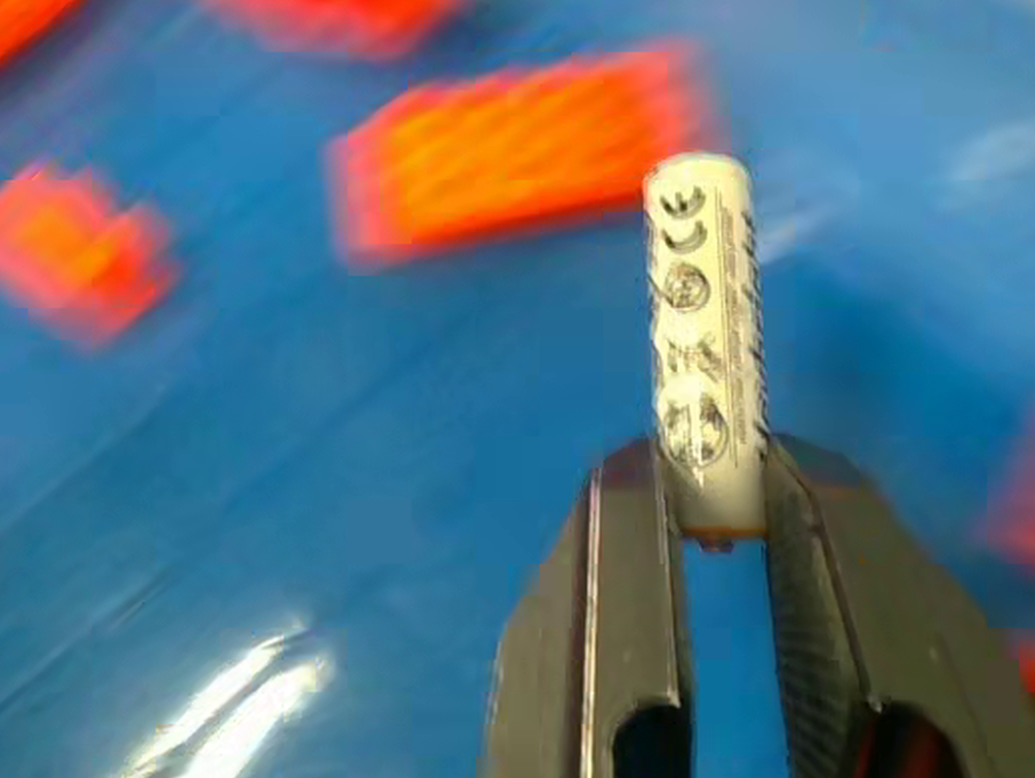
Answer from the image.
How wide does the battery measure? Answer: 1.3 cm
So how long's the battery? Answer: 5.1 cm
